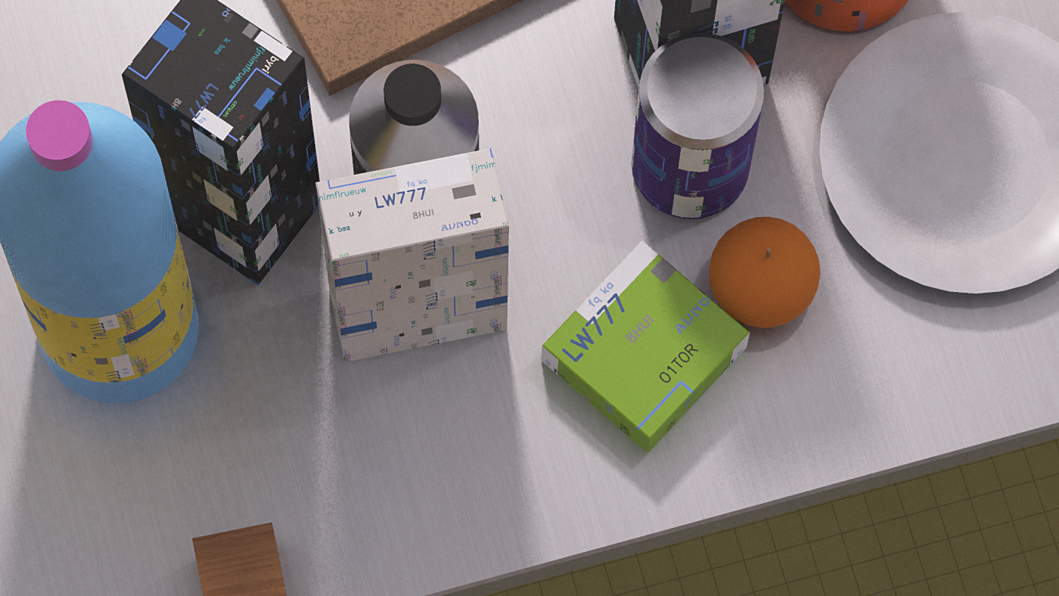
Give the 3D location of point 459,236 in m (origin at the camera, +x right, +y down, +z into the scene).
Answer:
(-0.035, -0.031, 1.911)

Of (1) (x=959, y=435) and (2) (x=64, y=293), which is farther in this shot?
(1) (x=959, y=435)

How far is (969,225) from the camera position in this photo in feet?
6.89

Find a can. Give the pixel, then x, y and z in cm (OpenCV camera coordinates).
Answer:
(696, 125), at (8.8, -9.1, 198.9)

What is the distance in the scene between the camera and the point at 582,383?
2.05 metres

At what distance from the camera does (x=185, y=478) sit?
205.4 cm

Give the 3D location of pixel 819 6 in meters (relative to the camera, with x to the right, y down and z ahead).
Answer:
(0.162, -0.162, 2.106)

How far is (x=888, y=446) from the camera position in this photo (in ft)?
6.77

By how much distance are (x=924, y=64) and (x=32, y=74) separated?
0.50 m

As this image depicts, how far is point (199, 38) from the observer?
74.65 inches

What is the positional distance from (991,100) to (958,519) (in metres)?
0.86

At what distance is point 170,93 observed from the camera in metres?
1.89

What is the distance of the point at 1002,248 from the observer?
2.09m

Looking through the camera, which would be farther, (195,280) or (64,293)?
(195,280)

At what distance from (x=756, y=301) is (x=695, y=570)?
90.7 cm

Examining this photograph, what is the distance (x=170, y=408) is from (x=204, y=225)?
10.3 centimetres

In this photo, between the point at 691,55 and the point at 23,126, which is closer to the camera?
the point at 23,126

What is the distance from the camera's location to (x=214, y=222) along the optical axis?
6.657 ft
